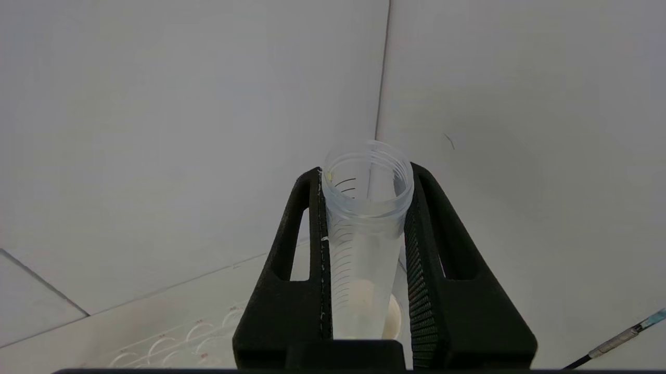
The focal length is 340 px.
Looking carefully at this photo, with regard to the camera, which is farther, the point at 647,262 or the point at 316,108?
the point at 316,108

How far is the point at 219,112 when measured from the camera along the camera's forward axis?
0.311 meters

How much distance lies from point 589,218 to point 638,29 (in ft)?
0.336

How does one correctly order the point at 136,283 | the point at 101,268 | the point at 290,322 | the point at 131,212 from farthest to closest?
the point at 136,283 → the point at 101,268 → the point at 131,212 → the point at 290,322

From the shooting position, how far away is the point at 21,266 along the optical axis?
0.334m

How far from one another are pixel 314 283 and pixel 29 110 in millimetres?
271

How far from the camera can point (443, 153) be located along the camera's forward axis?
1.013ft

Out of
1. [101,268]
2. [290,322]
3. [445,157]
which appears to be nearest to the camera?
[290,322]

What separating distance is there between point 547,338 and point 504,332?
0.722 feet

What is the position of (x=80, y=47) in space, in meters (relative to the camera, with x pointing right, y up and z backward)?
(-0.177, 0.101, -0.233)

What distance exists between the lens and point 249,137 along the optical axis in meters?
0.342

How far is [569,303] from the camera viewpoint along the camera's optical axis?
9.11 inches

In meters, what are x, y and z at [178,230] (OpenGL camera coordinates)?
(-0.181, -0.045, -0.389)

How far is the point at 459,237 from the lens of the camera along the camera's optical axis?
12.6cm

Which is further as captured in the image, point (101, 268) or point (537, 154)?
point (101, 268)

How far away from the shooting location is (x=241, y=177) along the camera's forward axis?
0.374 metres

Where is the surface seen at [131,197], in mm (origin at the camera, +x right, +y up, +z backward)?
(-201, -5, -332)

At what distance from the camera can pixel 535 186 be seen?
22.7cm

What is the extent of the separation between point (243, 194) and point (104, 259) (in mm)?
166

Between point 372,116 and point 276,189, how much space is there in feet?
0.471

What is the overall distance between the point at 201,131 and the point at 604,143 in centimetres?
30.4

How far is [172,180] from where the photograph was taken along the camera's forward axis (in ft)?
1.112

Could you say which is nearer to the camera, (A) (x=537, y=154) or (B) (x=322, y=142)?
(A) (x=537, y=154)
